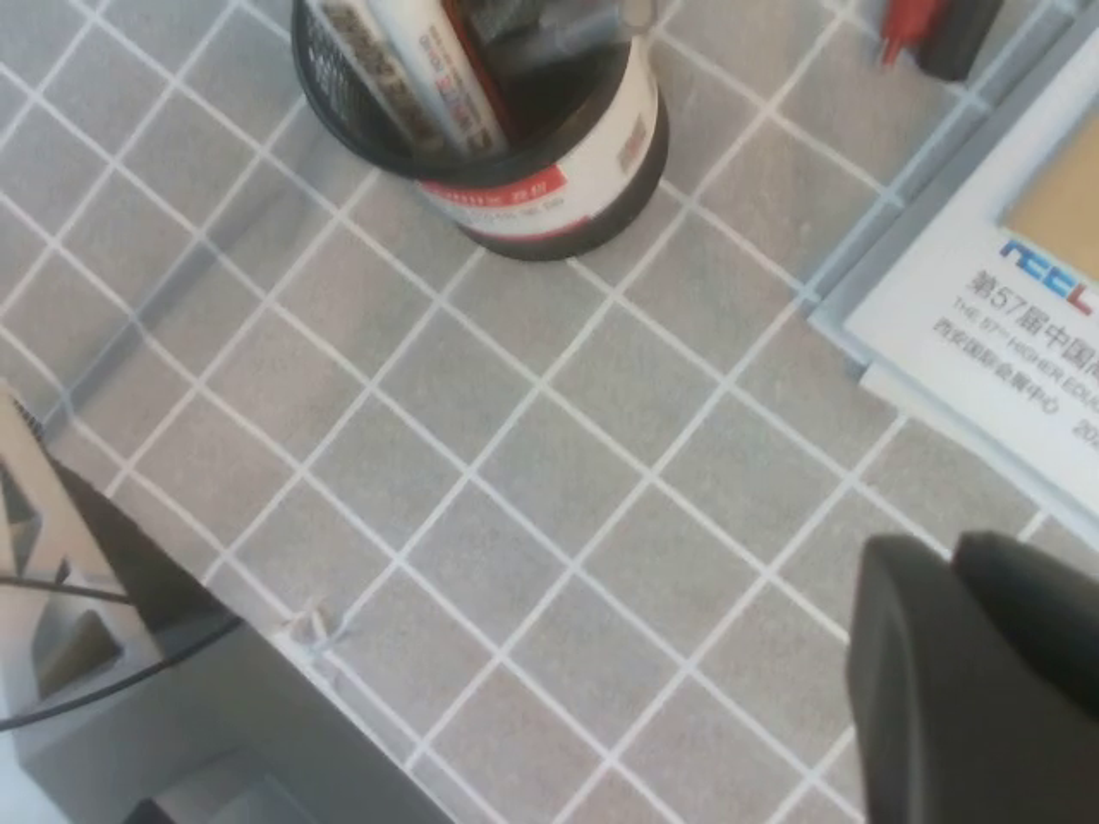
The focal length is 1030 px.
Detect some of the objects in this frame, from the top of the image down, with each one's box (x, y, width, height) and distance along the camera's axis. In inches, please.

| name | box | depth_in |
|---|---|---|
| white glue tube | [367, 0, 141, 158] | 11.4 |
| white glue tube | [309, 0, 137, 154] | 10.6 |
| black mesh pen holder | [292, 0, 376, 261] | 11.1 |
| brown paper notepad | [1005, 110, 94, 170] | 11.6 |

